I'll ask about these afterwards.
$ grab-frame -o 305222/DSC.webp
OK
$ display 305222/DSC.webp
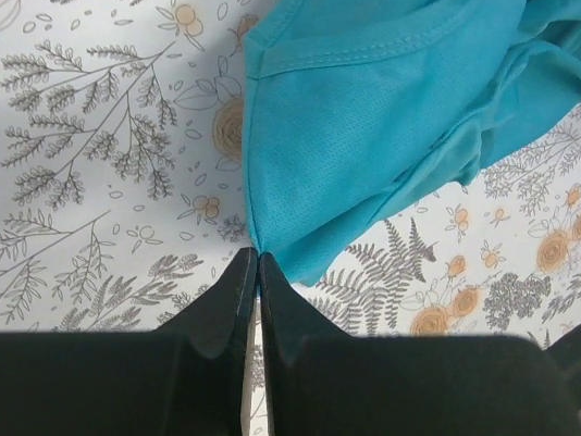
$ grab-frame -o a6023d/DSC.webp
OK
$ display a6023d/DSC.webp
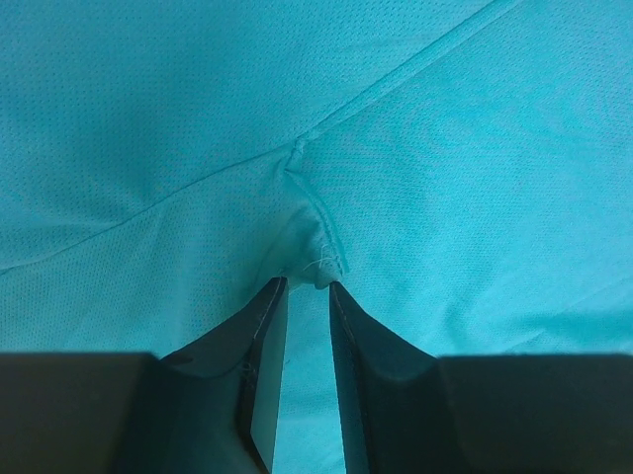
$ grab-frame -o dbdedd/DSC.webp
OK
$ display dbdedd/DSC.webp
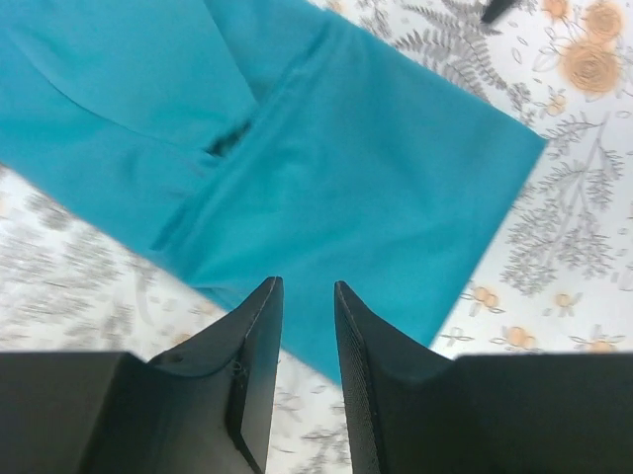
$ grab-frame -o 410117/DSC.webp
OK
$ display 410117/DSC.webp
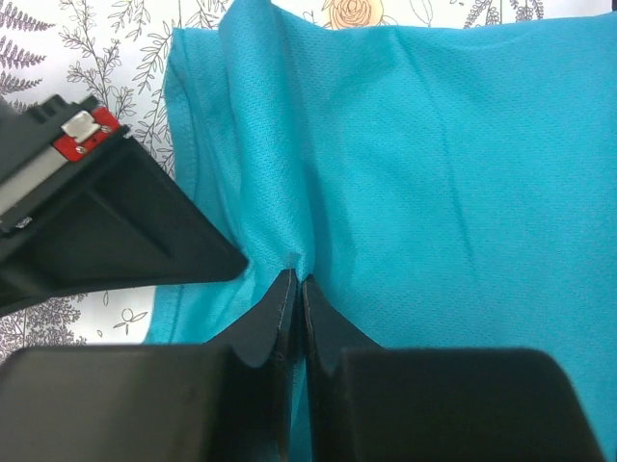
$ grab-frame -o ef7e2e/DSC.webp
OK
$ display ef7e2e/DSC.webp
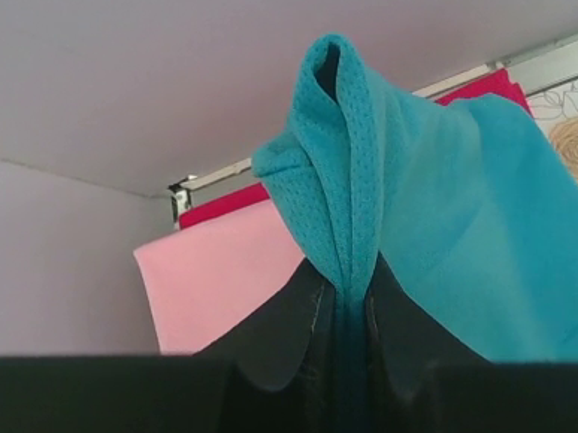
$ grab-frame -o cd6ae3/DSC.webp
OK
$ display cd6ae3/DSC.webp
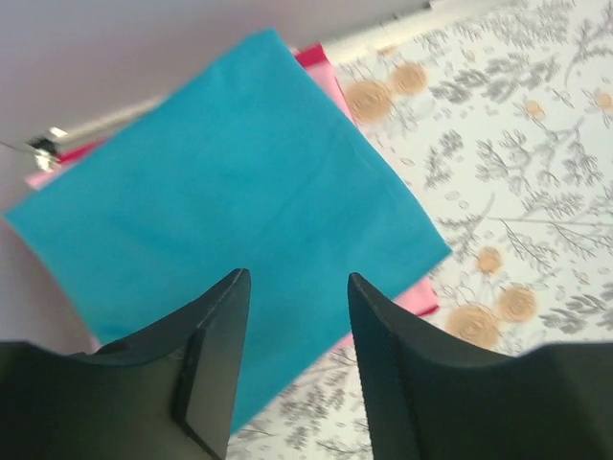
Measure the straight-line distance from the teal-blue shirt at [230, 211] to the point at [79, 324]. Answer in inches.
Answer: 7
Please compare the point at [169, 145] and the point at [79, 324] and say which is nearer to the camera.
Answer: point at [169, 145]
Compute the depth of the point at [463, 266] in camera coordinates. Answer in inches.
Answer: 12
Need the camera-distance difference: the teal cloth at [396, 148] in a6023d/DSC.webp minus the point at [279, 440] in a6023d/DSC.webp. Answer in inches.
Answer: -4
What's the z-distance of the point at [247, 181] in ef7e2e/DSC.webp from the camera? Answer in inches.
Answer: 16
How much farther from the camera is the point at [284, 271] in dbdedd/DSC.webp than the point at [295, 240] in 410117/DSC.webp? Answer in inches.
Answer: 4
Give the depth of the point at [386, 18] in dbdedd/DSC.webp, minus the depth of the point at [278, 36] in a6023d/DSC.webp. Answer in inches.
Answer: 7
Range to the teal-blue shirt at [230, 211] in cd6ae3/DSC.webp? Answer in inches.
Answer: 10
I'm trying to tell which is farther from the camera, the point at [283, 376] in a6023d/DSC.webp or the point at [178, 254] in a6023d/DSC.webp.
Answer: point at [283, 376] in a6023d/DSC.webp
